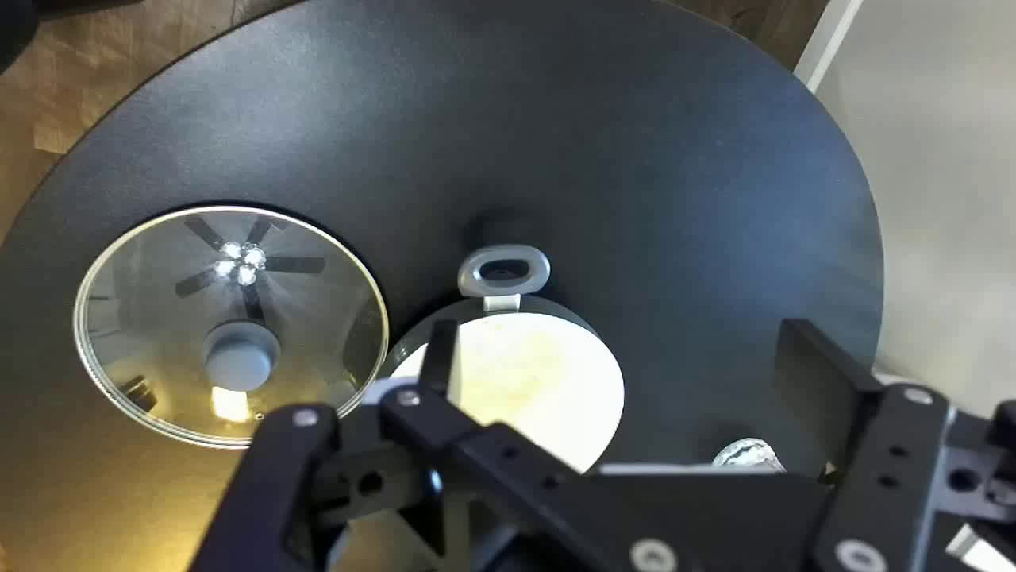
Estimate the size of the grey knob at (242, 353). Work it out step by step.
Real size ≈ 6.2 cm
Edge pixels: (242, 321), (242, 391)
Size in the image = 391 − 321 = 70 px
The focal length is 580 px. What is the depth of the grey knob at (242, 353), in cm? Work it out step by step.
Distance = focal length × real size / size in the image = 580 × 6.2 / 70 = 51.4 cm
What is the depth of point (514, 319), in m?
0.541
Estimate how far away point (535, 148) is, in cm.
52.6
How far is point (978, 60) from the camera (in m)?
0.923
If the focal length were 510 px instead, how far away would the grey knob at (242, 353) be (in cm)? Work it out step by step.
Distance = focal length × real size / size in the image = 510 × 6.2 / 70 = 45.2 cm
